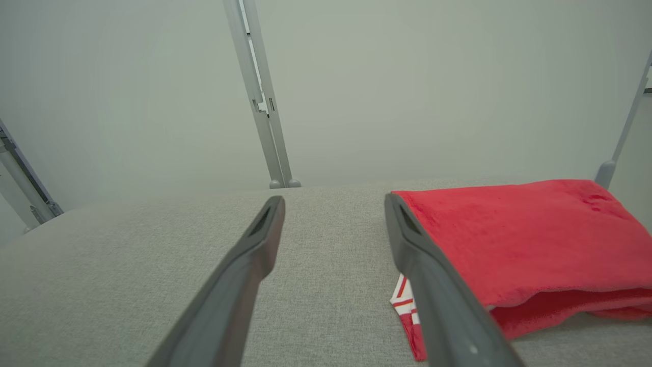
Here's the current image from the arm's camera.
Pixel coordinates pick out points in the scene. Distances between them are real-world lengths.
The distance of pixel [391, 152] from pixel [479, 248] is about five hundred sixty-eight millimetres.
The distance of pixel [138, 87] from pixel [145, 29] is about one hundred seventy-four millimetres.
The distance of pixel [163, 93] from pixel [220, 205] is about five hundred twenty-six millimetres.
